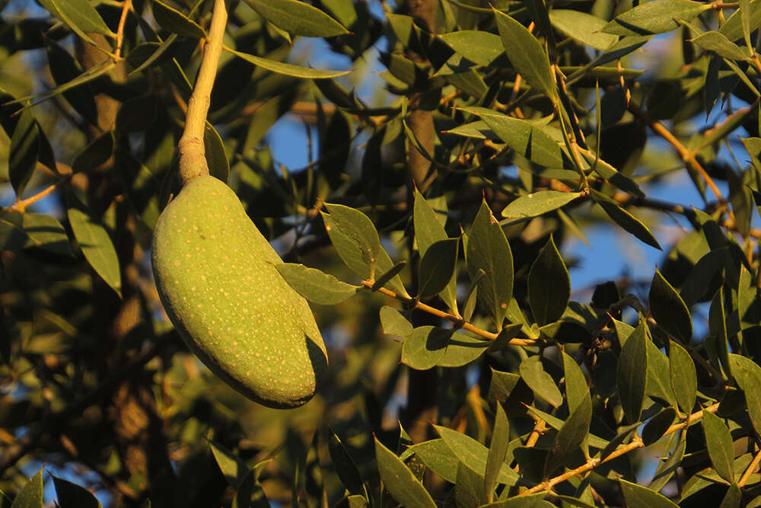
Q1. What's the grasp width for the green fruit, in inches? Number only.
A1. 1.9

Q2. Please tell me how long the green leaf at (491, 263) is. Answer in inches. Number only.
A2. 1.9

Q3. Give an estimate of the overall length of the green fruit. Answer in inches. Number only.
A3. 3.6

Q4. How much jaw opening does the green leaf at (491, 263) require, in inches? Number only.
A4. 0.7

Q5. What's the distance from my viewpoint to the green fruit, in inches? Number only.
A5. 18.3

